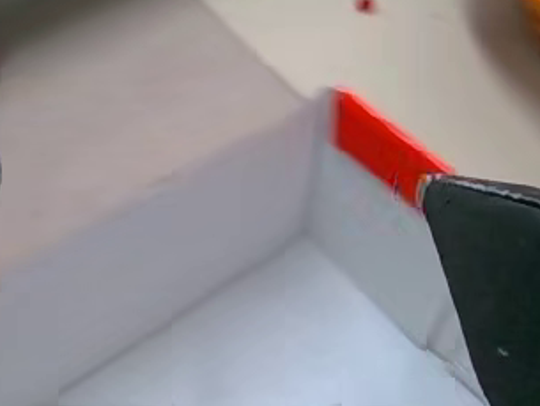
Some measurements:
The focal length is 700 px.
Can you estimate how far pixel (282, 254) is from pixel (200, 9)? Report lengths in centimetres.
About 18.2 centimetres, straight-line.
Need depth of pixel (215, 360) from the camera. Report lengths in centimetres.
26.3 centimetres or so.
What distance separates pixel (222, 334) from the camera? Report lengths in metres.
The camera is 0.270 metres from pixel (222, 334).
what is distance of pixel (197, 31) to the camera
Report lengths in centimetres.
Roughly 39.3 centimetres.
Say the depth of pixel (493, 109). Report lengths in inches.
Looks like 14.7 inches.
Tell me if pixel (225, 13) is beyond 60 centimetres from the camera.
no
